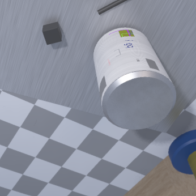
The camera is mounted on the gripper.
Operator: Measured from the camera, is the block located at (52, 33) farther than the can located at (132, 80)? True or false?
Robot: true
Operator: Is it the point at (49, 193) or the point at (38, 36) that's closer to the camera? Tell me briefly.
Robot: Going with the point at (38, 36).
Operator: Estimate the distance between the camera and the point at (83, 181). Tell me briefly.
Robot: 0.526 meters, roughly.
